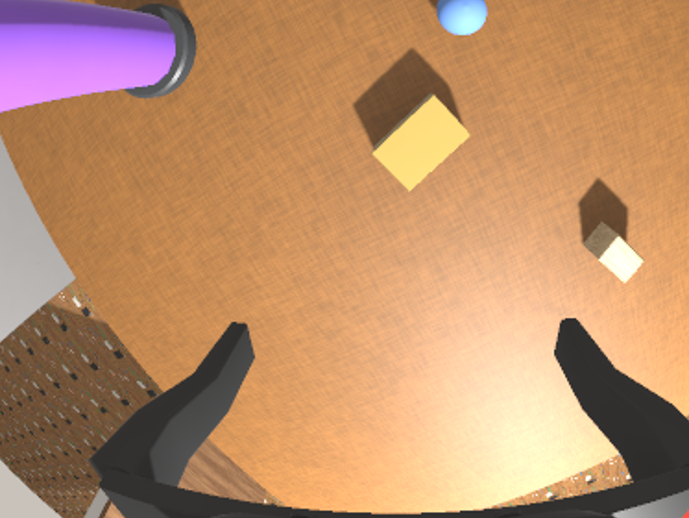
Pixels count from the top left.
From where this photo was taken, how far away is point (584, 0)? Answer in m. ~0.255 m
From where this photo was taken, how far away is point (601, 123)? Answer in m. ~0.301 m
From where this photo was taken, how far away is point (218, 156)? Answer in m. ~0.358 m
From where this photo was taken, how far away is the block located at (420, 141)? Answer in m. ~0.305 m
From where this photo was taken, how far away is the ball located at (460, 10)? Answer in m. ~0.247 m
